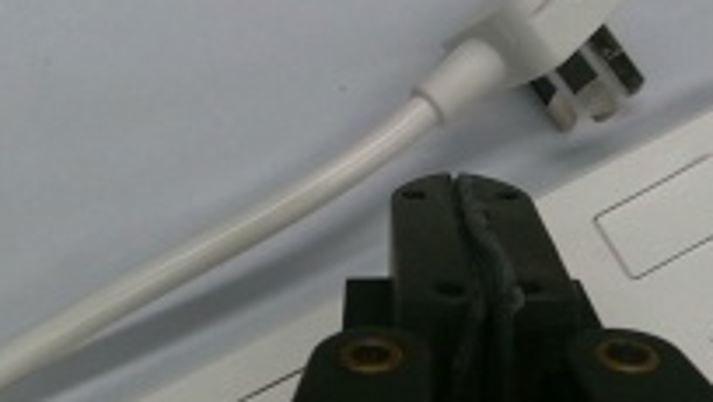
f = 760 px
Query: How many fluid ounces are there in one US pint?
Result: One US pint is 16 US fluid ounces.
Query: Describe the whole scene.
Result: A white plug with metal prongs is at the top right, and its thick white cable curves down to the lower left. A black gripper with its jaws together reaches in from the bottom edge. Behind them are a pale bluish-grey surface and a flat white object with a thin rectangular outline on it.
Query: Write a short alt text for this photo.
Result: A black gripper points toward a white power plug and its cable on a pale surface.
Query: please estimate depth for point (214,33)
Roughly is fine. Spell it out.
Result: Seven inches.
Query: camera to point (57,103) distance pls
Roughly is fine. Spell it out.
Result: Seven inches.
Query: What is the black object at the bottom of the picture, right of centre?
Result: A gripper with closed jaws
Query: need distance point (690,127) to point (274,113)
Roughly is fine. Spell it out.
Result: Four inches.
Query: Find the depth of the plug seen at (553,15). Roughly is fine. Spell it out.
Result: Six inches.
